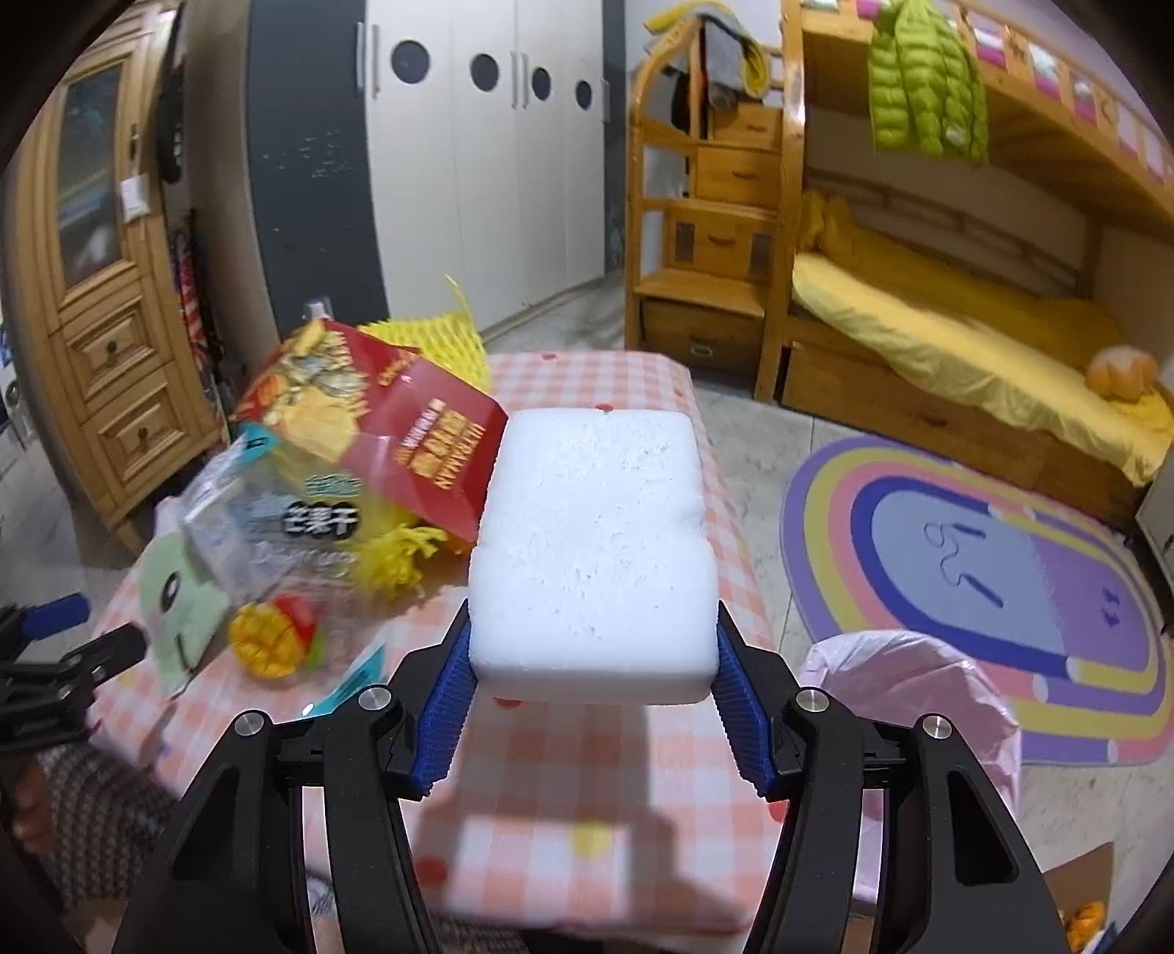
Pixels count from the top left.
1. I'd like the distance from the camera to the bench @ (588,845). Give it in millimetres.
Roughly 124 millimetres
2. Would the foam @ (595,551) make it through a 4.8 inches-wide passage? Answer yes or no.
Yes
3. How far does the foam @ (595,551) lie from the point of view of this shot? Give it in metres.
Roughly 0.114 metres
